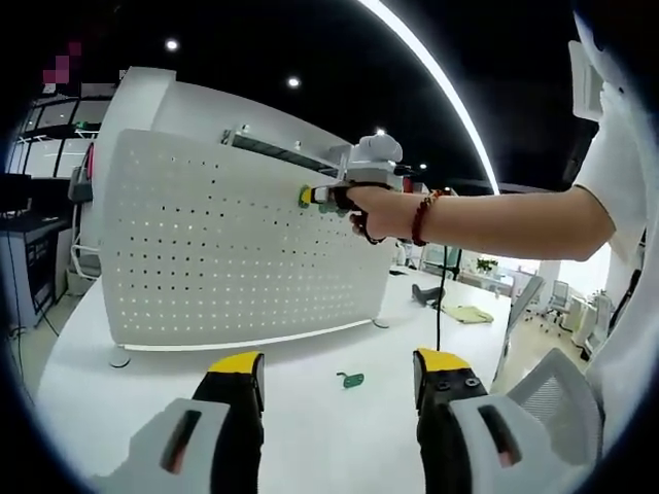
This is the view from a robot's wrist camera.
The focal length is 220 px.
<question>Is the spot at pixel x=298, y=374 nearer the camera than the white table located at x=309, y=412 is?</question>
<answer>No</answer>
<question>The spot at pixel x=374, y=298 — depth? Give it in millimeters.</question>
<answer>Around 643 mm</answer>
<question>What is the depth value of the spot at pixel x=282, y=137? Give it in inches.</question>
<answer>Around 107.4 in</answer>
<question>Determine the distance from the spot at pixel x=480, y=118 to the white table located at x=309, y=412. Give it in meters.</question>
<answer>Around 3.596 m</answer>
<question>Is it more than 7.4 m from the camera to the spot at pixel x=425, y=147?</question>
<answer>No</answer>
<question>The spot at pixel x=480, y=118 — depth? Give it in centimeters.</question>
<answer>Around 218.0 cm</answer>
